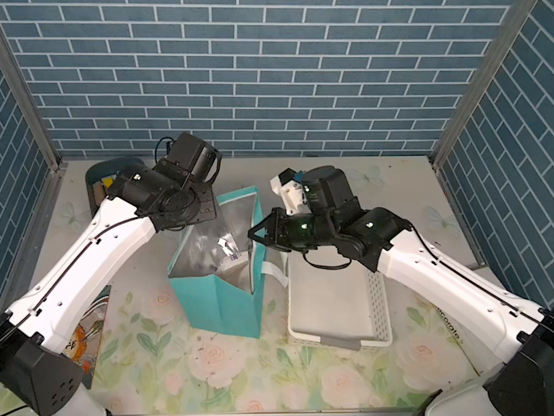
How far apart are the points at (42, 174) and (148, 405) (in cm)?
76.2
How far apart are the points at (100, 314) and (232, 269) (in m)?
0.318
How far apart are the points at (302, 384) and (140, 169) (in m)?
0.584
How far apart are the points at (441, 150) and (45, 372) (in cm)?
120.8
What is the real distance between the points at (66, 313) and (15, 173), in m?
0.767
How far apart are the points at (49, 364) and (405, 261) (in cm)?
43.2
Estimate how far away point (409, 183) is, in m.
1.199
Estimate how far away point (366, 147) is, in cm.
125.2
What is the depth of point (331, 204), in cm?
60.4
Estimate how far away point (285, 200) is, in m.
0.716
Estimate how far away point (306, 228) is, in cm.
65.9
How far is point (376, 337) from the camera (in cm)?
87.3
